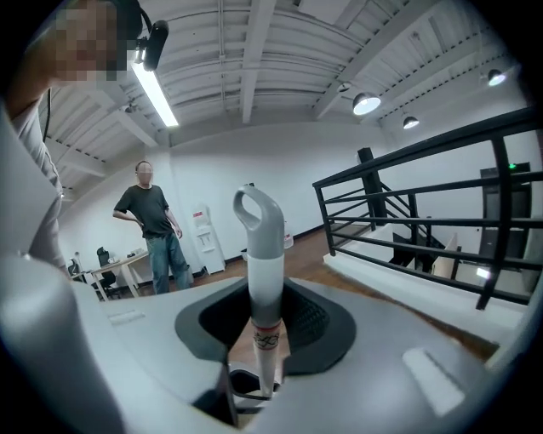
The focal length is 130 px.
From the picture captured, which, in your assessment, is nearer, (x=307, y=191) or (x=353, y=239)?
(x=353, y=239)

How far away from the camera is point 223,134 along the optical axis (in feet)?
7.410

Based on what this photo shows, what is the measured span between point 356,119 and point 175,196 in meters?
5.486

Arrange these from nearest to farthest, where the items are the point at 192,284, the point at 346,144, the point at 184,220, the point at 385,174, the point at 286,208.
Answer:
the point at 192,284 < the point at 184,220 < the point at 286,208 < the point at 346,144 < the point at 385,174

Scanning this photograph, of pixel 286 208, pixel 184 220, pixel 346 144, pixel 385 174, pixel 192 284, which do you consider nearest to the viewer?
pixel 192 284

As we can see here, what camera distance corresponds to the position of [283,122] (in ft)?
8.403

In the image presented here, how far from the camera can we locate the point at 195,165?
218.1 cm

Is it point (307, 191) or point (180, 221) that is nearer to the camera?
point (180, 221)

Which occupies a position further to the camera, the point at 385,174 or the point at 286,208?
the point at 385,174

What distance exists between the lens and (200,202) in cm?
211.8

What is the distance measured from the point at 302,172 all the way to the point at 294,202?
0.729m

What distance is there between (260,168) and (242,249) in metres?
1.701

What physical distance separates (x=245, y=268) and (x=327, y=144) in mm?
3405

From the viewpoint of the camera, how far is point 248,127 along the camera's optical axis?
2.373m

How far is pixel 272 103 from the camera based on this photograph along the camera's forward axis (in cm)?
223.8

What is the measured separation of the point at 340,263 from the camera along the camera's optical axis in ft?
4.087

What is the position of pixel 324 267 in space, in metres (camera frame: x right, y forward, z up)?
(0.633, 1.424, -0.605)

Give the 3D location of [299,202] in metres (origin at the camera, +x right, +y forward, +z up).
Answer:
(0.605, 2.768, 0.325)

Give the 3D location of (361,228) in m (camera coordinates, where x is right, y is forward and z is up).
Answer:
(1.266, 1.613, -0.168)

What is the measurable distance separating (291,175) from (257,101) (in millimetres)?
1736

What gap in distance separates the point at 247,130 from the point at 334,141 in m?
2.293

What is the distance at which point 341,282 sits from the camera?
3.506 ft

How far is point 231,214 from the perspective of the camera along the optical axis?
8.009 ft
